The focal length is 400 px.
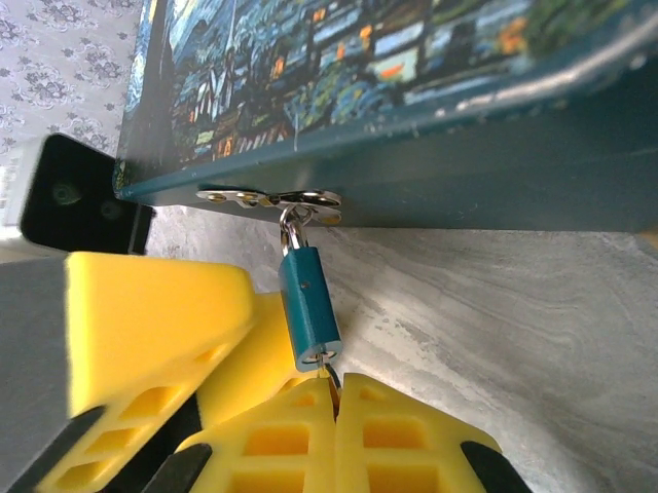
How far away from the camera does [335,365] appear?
0.498ft

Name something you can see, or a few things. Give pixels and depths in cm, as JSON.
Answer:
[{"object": "padlock", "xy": [308, 308], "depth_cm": 9.1}, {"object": "key", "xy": [332, 372], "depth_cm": 9.6}, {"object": "hasp", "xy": [271, 198], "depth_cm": 9.9}]

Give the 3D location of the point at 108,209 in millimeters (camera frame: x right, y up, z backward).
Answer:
(-89, 15, -160)

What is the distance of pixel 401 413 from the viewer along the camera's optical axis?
2.86 inches

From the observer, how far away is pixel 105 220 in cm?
15.9

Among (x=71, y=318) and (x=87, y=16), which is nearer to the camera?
(x=71, y=318)

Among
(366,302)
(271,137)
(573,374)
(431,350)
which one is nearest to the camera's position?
(271,137)

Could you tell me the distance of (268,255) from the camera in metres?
0.202

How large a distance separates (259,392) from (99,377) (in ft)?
0.166

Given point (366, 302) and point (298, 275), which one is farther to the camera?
point (366, 302)

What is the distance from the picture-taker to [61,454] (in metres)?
0.076

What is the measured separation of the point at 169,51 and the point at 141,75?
2.7cm

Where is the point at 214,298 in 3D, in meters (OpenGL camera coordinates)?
(-0.026, -0.012, -0.090)

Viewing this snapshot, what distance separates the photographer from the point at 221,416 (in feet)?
0.371

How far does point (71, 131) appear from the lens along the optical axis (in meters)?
0.596

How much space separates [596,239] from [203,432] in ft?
0.301

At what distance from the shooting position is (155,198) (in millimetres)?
120

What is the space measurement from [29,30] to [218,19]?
0.662m
